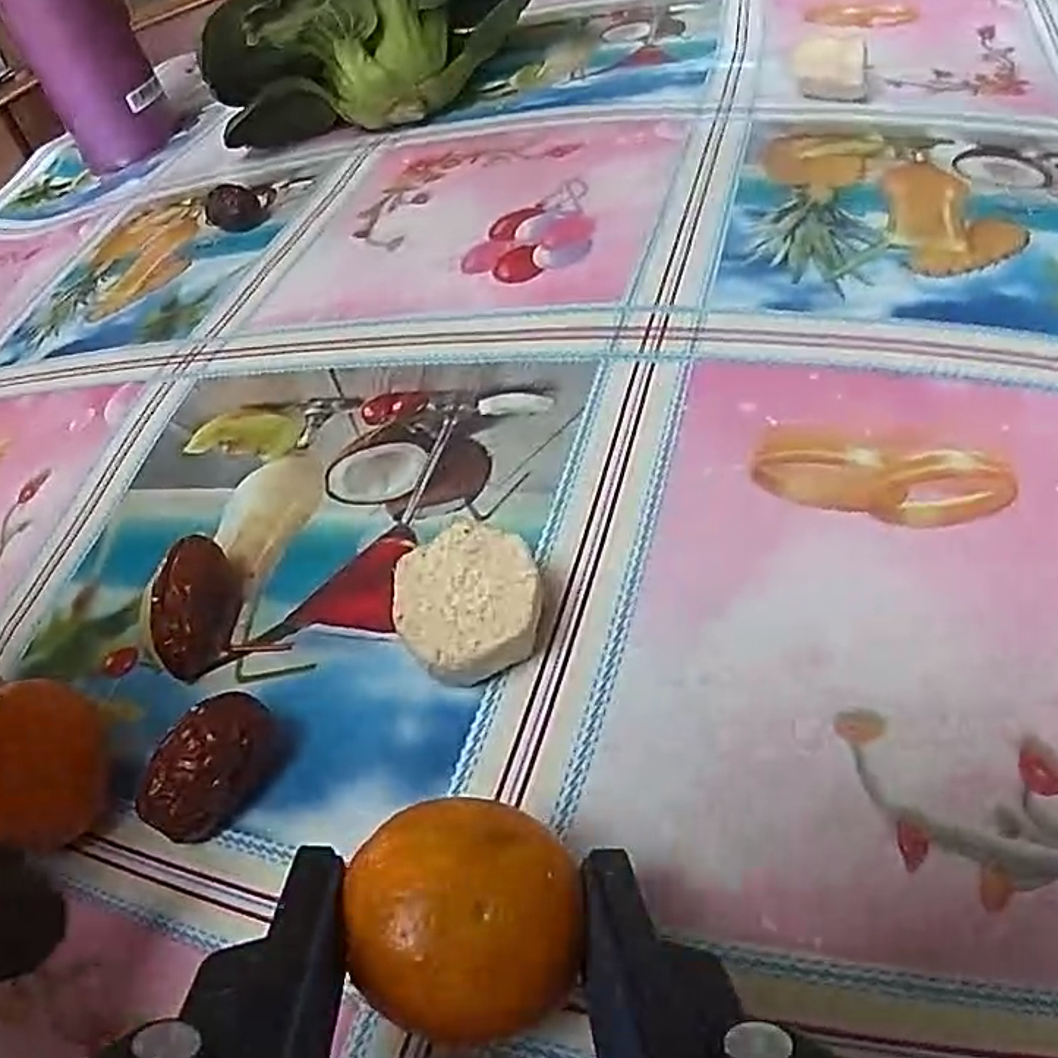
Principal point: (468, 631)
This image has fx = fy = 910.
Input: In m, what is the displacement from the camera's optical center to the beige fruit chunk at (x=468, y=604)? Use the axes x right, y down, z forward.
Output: (0.001, -0.006, 0.156)
